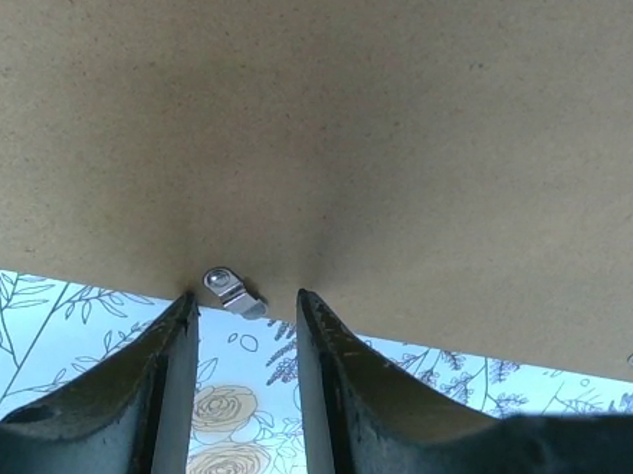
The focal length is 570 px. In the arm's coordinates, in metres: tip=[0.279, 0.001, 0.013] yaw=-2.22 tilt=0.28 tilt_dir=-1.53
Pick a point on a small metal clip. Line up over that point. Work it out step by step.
Small metal clip: at (238, 299)
Spot straight below the gripper: (240, 298)
Offset right in the picture ≈ -0.001 m
Offset up in the picture ≈ 0.000 m
Picture right, in the arm's axes = (cos(yaw), sin(yaw)) = (cos(-2.22), sin(-2.22)) = (-0.605, -0.797)
Picture up, in the arm's axes = (-sin(yaw), cos(yaw)) = (0.797, -0.605)
Move = offset right · picture right + offset up · picture up = -0.001 · (-0.605, -0.797) + 0.000 · (0.797, -0.605) = (0.001, 0.001) m
Goal = tip + move = (0.279, 0.001) + (0.001, 0.001) = (0.280, 0.002) m
Distance to move = √(0.001² + 0.001²) = 0.001 m
Lined up before moving (within 0.02 m)? 0.001 < 0.02, so yes
